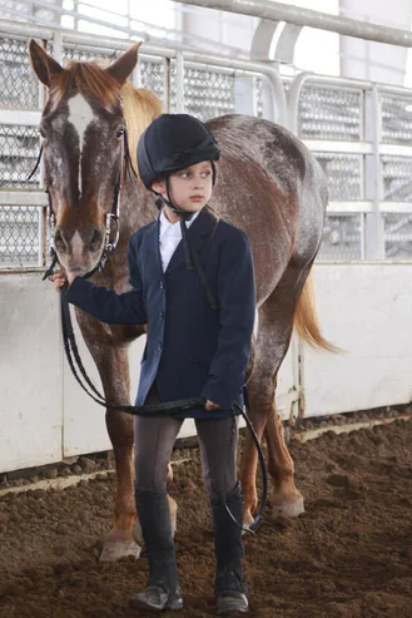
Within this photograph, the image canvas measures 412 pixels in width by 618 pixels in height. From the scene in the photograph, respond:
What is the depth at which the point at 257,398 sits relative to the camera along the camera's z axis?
7.43m

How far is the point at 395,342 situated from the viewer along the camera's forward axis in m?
11.2

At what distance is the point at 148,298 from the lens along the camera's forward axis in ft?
16.6

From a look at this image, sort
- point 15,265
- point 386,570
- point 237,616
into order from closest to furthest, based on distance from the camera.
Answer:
point 237,616 < point 386,570 < point 15,265

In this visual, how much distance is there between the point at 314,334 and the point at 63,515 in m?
1.99

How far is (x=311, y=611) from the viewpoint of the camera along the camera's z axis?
502 centimetres

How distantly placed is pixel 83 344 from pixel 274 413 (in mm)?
989

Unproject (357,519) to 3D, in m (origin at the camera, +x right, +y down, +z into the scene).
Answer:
(0.58, 0.80, 7.06)

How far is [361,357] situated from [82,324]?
15.4ft

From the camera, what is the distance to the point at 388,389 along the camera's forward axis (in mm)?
11124

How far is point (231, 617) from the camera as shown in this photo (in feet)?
16.2

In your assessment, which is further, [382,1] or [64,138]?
[382,1]

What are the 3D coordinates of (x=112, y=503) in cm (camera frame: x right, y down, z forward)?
(-38, 78, 745)

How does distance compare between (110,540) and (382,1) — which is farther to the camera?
(382,1)

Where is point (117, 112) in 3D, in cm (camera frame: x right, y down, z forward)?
(-28, -61, 576)

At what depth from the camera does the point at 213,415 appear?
494cm

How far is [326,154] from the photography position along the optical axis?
36.6ft

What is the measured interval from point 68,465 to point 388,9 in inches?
975

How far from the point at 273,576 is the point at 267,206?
1906 mm

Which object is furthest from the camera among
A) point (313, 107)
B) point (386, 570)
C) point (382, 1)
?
point (382, 1)

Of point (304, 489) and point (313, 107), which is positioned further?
point (313, 107)

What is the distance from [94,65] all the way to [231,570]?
170 cm

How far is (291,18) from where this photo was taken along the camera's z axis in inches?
374
